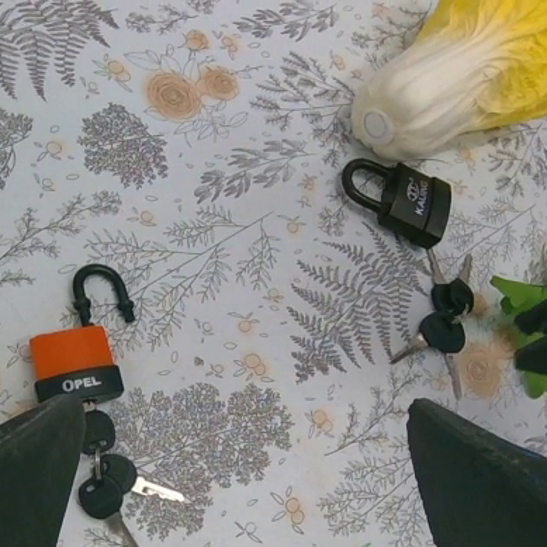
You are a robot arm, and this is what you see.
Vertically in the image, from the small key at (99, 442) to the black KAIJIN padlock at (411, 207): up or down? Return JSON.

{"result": "up"}

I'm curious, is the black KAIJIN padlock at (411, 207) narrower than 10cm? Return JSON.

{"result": true}

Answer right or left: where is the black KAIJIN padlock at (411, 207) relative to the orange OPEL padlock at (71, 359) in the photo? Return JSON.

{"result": "right"}

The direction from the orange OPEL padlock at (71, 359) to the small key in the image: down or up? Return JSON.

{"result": "down"}

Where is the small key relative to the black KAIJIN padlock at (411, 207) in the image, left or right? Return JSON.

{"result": "left"}

